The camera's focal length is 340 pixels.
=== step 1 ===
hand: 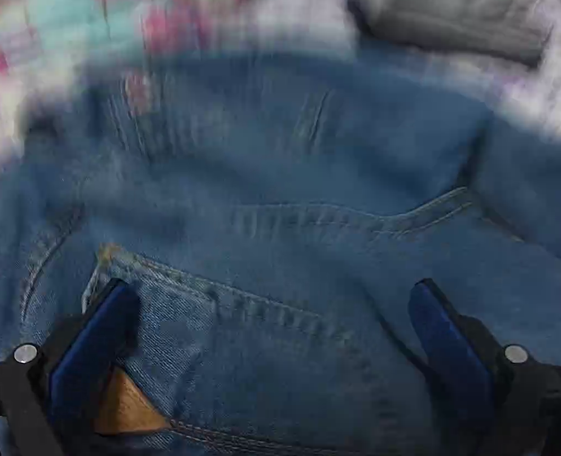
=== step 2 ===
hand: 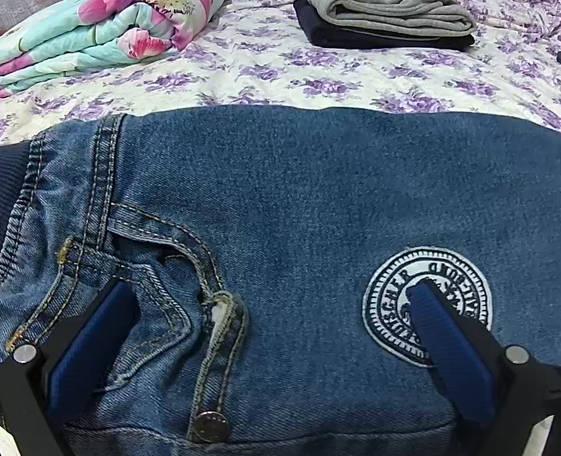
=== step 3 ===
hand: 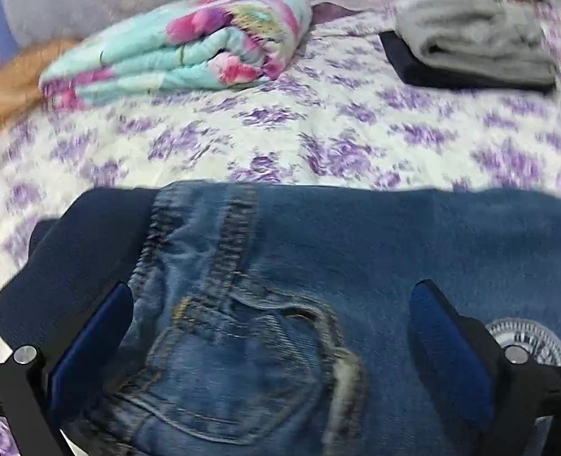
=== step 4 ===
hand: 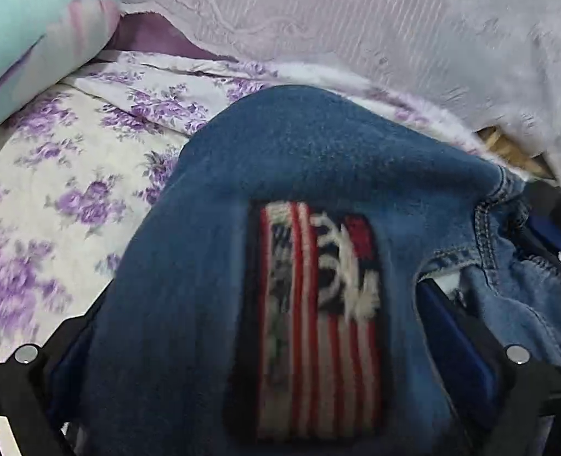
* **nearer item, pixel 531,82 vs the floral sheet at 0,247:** floral sheet at 0,247
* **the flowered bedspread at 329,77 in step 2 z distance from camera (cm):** 31.2
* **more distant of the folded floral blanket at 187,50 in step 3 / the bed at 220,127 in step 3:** folded floral blanket
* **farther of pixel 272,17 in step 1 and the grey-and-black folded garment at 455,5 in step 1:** pixel 272,17 in step 1
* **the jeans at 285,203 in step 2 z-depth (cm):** 12.7
